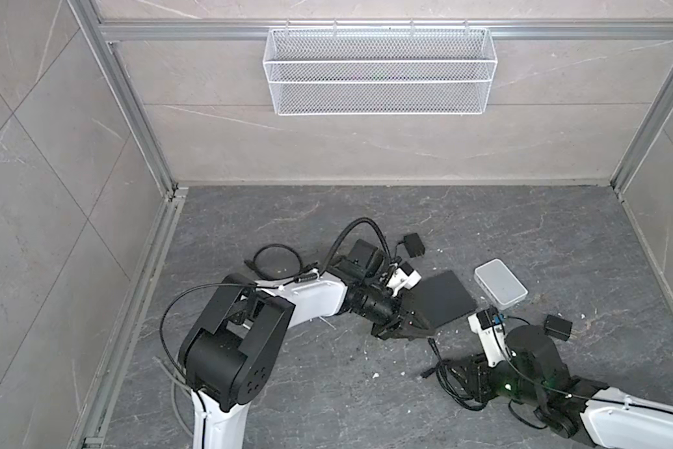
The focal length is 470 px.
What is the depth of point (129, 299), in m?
1.08
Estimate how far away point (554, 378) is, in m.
0.69
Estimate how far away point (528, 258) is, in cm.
108.9
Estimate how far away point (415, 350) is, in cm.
94.2
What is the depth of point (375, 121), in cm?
112.4
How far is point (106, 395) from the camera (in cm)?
90.3
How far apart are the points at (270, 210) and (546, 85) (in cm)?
70.8
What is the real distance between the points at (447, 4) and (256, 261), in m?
0.67
